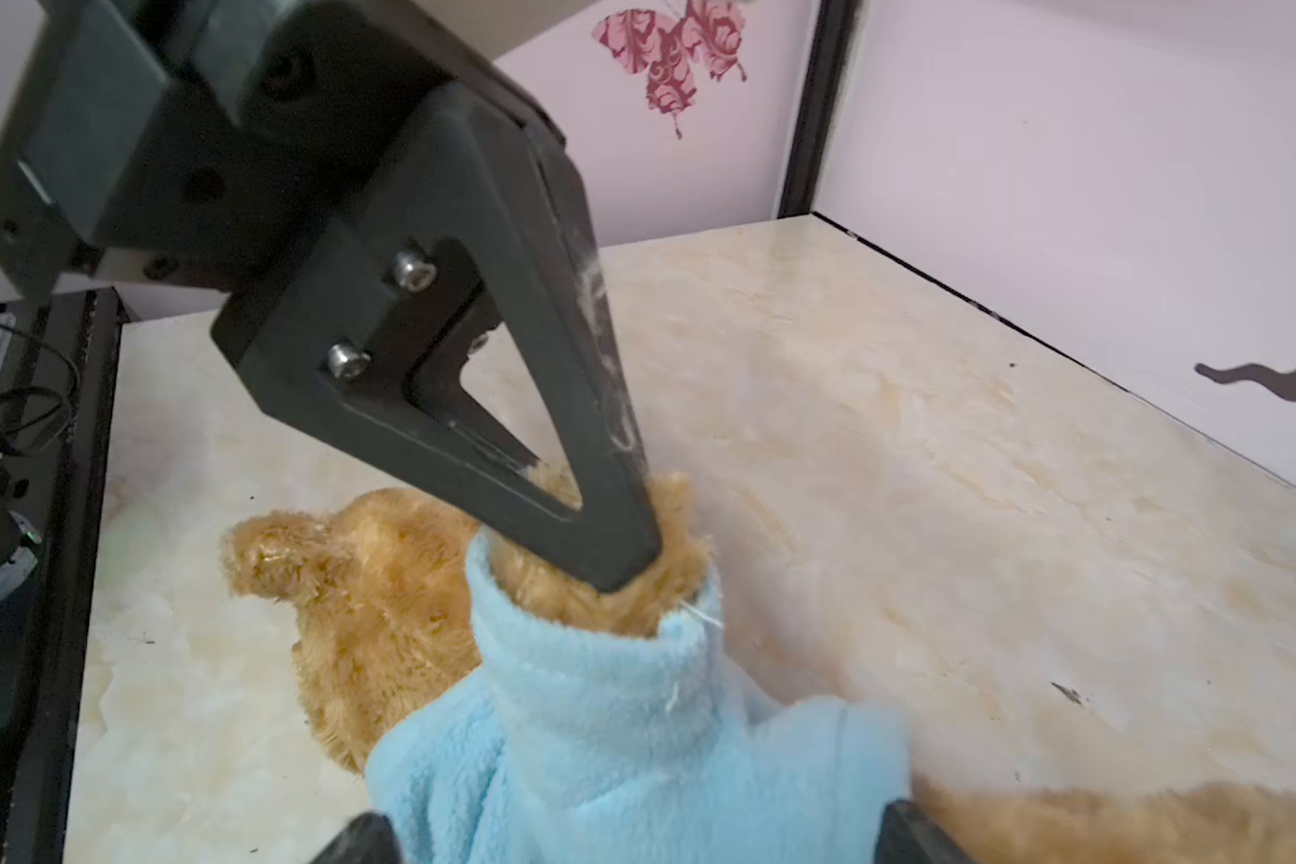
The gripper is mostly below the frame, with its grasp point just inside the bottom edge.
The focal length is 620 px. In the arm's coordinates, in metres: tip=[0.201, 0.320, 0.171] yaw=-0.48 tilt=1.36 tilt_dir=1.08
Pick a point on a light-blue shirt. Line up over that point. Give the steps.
Light-blue shirt: at (636, 822)
Where the gripper would land: below the picture
Offset right in the picture ≈ 0.003 m
Offset up in the picture ≈ 0.010 m
Picture right, in the arm's axes = (cos(yaw), sin(yaw)) = (cos(-0.48), sin(-0.48)) = (0.887, -0.462)
Picture up, in the arm's axes = (-sin(yaw), cos(yaw)) = (0.462, 0.887)
Move = offset right × picture right + offset up × picture up = 0.003 × (0.887, -0.462) + 0.010 × (0.462, 0.887) = (0.007, 0.007) m
Target = tip + move = (0.201, 0.320) + (0.007, 0.007) = (0.208, 0.327) m
Distance to move = √(0.007² + 0.007²) = 0.010 m
Already lined up (within 0.02 m)? 0.010 < 0.02, so yes
